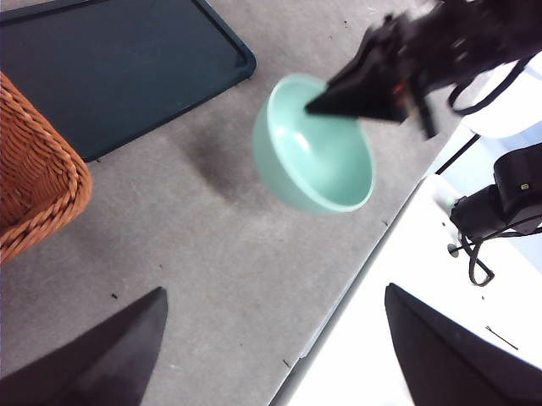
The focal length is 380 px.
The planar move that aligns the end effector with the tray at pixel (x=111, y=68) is 17 centimetres left and 6 centimetres up.
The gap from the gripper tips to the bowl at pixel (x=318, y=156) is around 29 centimetres.
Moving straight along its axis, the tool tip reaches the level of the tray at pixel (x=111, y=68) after 31 centimetres.
